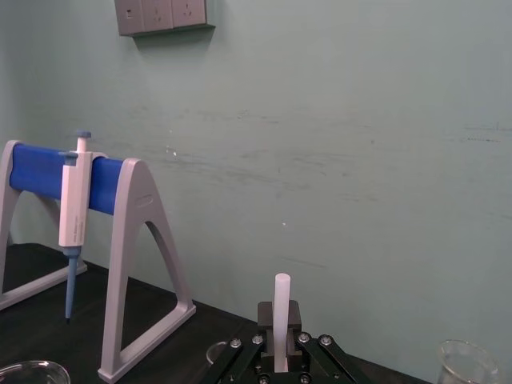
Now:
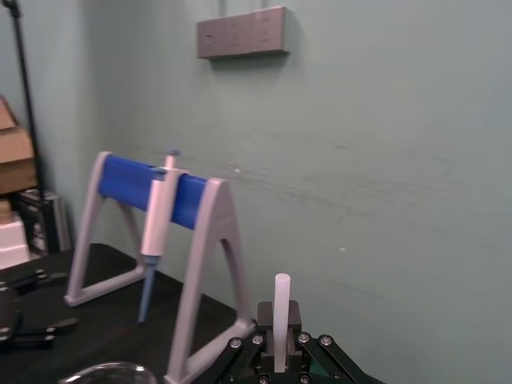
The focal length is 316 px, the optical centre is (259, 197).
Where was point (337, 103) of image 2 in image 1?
[266, 78]
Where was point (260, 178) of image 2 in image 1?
[198, 160]
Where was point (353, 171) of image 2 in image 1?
[287, 146]
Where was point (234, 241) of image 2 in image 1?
[161, 222]
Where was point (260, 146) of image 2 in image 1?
[194, 126]
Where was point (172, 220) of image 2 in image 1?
[89, 207]
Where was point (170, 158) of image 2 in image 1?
[80, 141]
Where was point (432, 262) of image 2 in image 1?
[366, 228]
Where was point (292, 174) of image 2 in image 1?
[229, 153]
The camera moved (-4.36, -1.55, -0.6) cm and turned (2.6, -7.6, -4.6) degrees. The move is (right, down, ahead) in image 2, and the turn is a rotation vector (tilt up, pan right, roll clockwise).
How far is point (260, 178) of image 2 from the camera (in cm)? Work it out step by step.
Match in image 1: (198, 160)
Lens distortion: small
Corrected for the turn = (198, 160) rotated by (-2.6, 7.6, 4.6) degrees = (243, 172)
Disparity in x = 243 - 260 = -17 px
Pixels from centre = 243 - 259 = -16 px
Depth = (focal length · move right - pixels from centre · move ahead) / disparity = (316 · (-4.36) - (-16) · (-0.6)) / (-17) = (-1377.76 - 9.6) / (-17) = -1387.36 / (-17) = 81.6 cm
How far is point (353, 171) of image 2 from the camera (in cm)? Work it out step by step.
Match in image 1: (287, 146)
Lens distortion: small
Corrected for the turn = (287, 146) rotated by (-2.6, 7.6, 4.6) degrees = (333, 164)
Disparity in x = 333 - 353 = -20 px
Pixels from centre = 333 - 259 = 74 px
Depth = (focal length · move right - pixels from centre · move ahead) / disparity = (316 · (-4.36) - 74 · (-0.6)) / (-20) = (-1377.76 - (-44.4)) / (-20) = -1333.36 / (-20) = 66.7 cm
